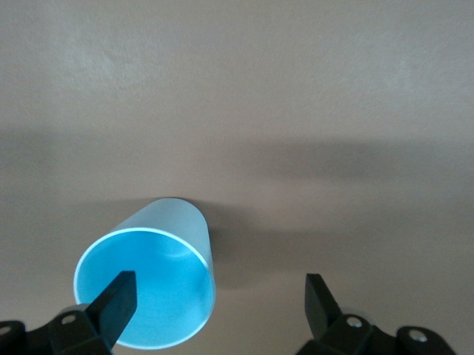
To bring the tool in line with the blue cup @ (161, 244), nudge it left.
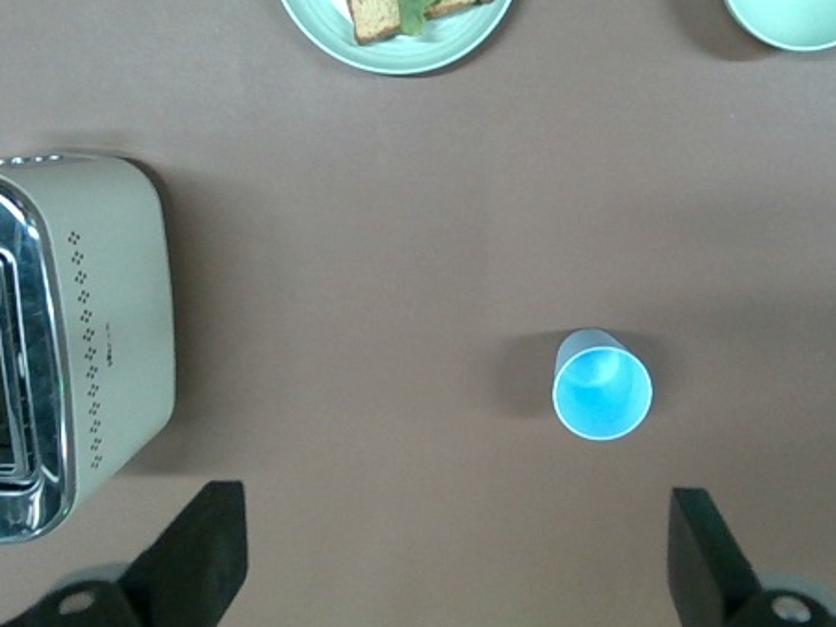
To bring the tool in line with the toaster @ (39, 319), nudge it left.
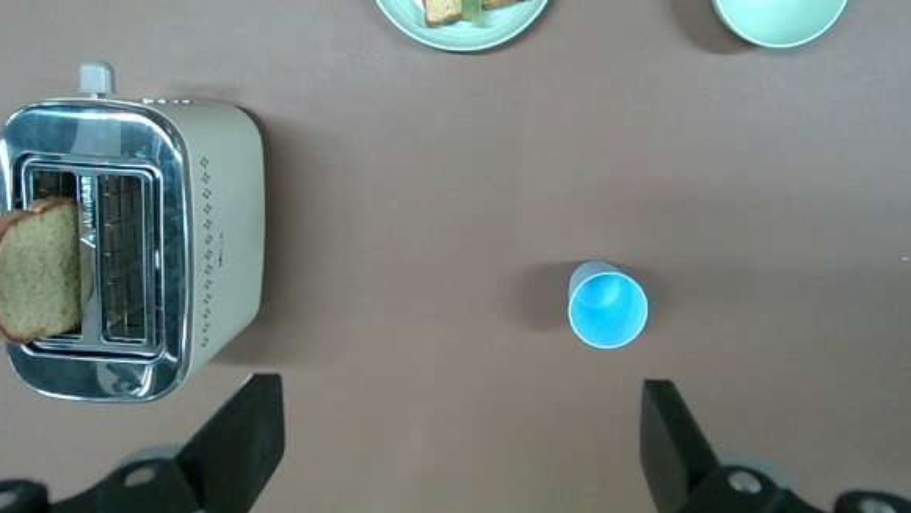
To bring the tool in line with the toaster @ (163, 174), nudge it left.
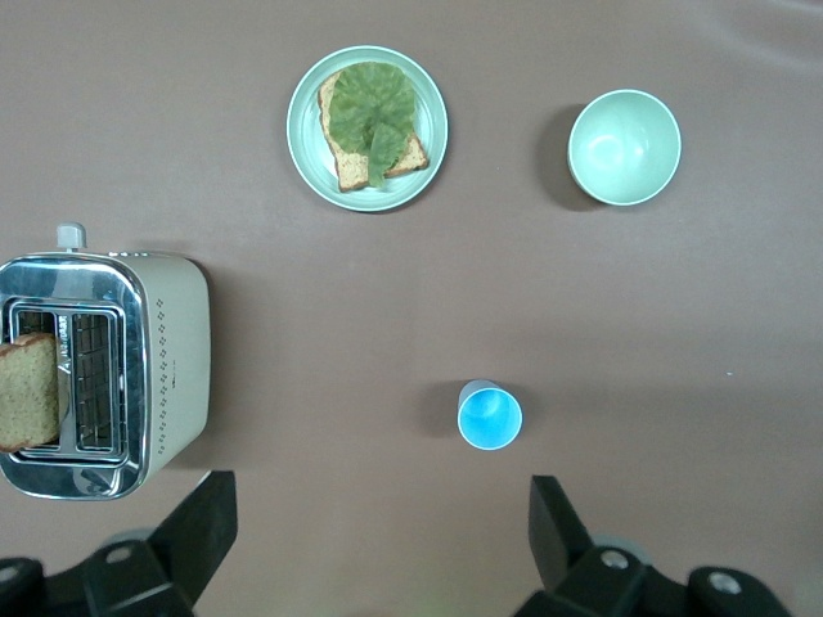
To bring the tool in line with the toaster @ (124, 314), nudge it left.
